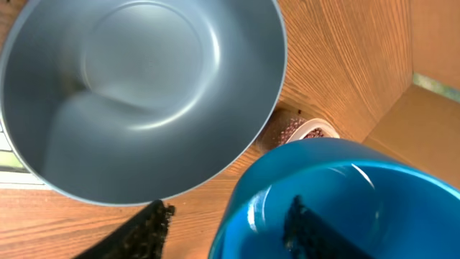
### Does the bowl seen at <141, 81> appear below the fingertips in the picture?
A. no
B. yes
A

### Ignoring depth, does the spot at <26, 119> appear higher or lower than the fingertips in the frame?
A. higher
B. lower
A

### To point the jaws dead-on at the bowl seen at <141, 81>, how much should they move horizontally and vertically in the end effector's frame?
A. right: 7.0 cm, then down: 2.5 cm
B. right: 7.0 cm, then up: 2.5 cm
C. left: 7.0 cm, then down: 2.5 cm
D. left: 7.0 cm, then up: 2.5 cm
D

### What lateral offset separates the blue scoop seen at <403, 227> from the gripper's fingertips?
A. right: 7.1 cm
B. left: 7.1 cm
A

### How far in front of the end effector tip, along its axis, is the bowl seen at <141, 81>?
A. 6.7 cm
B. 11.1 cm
B

